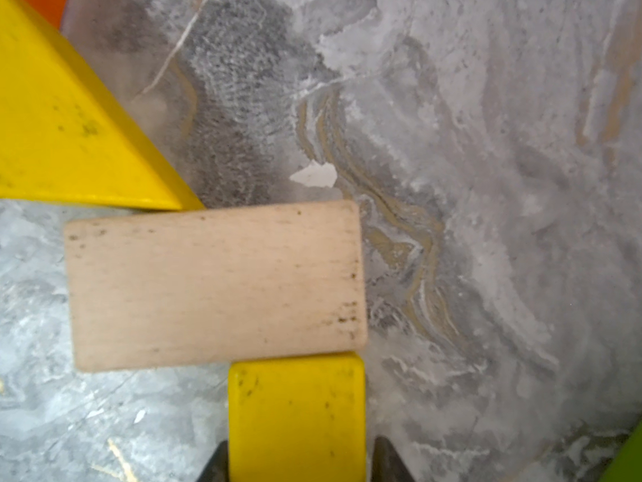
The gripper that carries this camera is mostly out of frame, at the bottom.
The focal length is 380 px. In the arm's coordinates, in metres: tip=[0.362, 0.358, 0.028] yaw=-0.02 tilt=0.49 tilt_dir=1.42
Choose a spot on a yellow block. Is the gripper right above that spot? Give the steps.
Yellow block: at (295, 412)
Going straight down, the gripper lands at: (309, 462)
Gap right in the picture ≈ -0.004 m
Gap up in the picture ≈ 0.019 m
Picture right, in the arm's axes = (cos(yaw), sin(yaw)) = (cos(-0.02), sin(-0.02)) = (1.000, -0.020)
Picture up, in the arm's axes = (-sin(yaw), cos(yaw)) = (0.020, 1.000)
Move = gap right * picture right + gap up * picture up = -0.004 * (1.000, -0.020) + 0.019 * (0.020, 1.000) = (-0.004, 0.019) m
New position = tip + move = (0.362, 0.358) + (-0.004, 0.019) = (0.358, 0.377) m
Length of the move = sqrt((-0.004)^2 + 0.019^2) = 0.019 m
Lined up (within 0.02 m)? 0.019 < 0.02, so yes
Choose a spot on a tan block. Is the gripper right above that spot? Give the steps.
Tan block: at (216, 287)
Going straight down, the gripper lands at: (309, 462)
Gap right in the picture ≈ -0.020 m
Gap up in the picture ≈ 0.043 m
Picture right, in the arm's axes = (cos(yaw), sin(yaw)) = (cos(-0.02), sin(-0.02)) = (1.000, -0.020)
Picture up, in the arm's axes = (-sin(yaw), cos(yaw)) = (0.020, 1.000)
Move = gap right * picture right + gap up * picture up = -0.020 * (1.000, -0.020) + 0.043 * (0.020, 1.000) = (-0.019, 0.043) m
New position = tip + move = (0.362, 0.358) + (-0.019, 0.043) = (0.343, 0.401) m
Length of the move = sqrt((-0.019)^2 + 0.043^2) = 0.047 m
Lined up (within 0.02 m)? 0.047 >= 0.02, so no
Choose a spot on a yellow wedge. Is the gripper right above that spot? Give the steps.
Yellow wedge: at (47, 133)
Going straight down, the gripper lands at: (309, 462)
Gap right in the picture ≈ -0.052 m
Gap up in the picture ≈ 0.071 m
Picture right, in the arm's axes = (cos(yaw), sin(yaw)) = (cos(-0.02), sin(-0.02)) = (1.000, -0.020)
Picture up, in the arm's axes = (-sin(yaw), cos(yaw)) = (0.020, 1.000)
Move = gap right * picture right + gap up * picture up = -0.052 * (1.000, -0.020) + 0.071 * (0.020, 1.000) = (-0.051, 0.072) m
New position = tip + move = (0.362, 0.358) + (-0.051, 0.072) = (0.311, 0.430) m
Length of the move = sqrt((-0.051)^2 + 0.072^2) = 0.088 m
Lined up (within 0.02 m)? 0.088 >= 0.02, so no
